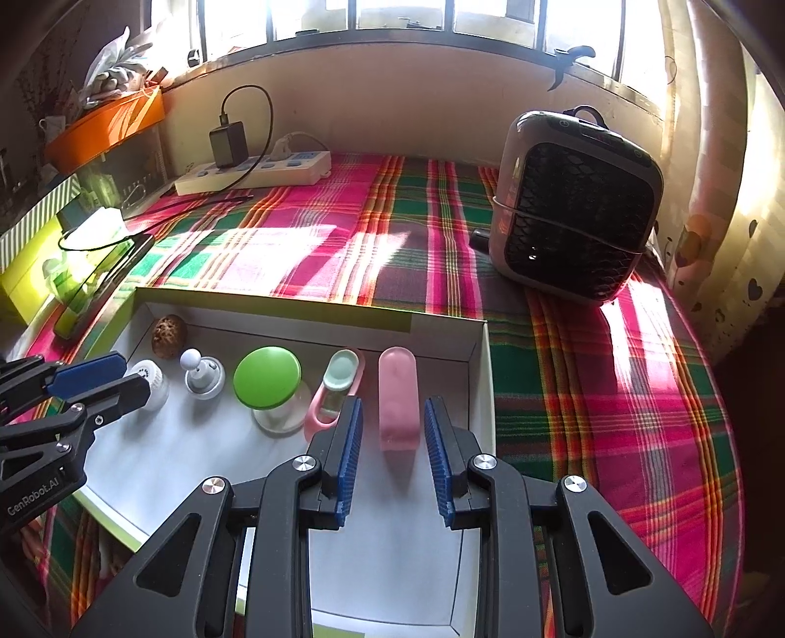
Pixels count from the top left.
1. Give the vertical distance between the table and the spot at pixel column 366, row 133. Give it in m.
0.037m
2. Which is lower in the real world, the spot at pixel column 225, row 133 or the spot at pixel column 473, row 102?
the spot at pixel column 225, row 133
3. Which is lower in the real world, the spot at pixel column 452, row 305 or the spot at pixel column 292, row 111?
the spot at pixel column 452, row 305
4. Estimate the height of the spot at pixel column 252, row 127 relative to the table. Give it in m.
0.065m
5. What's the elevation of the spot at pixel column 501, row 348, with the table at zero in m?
0.000m
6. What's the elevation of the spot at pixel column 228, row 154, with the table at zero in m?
0.046m
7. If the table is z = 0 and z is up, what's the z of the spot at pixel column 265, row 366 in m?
0.032m
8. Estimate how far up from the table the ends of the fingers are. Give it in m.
0.022m
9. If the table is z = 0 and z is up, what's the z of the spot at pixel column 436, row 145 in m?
0.024m
